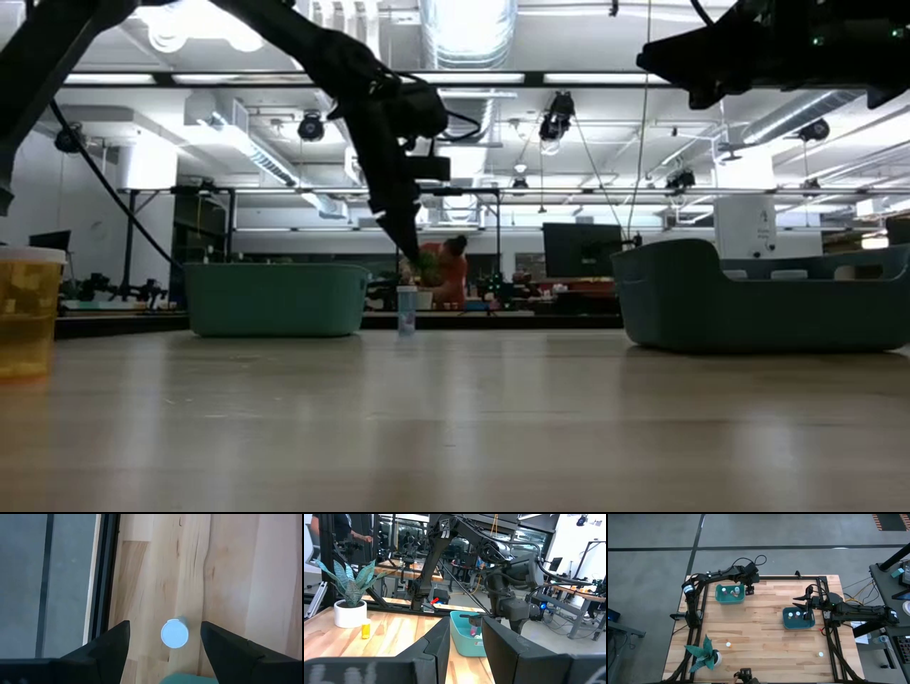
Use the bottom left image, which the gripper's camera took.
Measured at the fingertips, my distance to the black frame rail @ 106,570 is 13.5 centimetres.
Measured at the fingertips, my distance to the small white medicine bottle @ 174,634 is 3.7 centimetres.
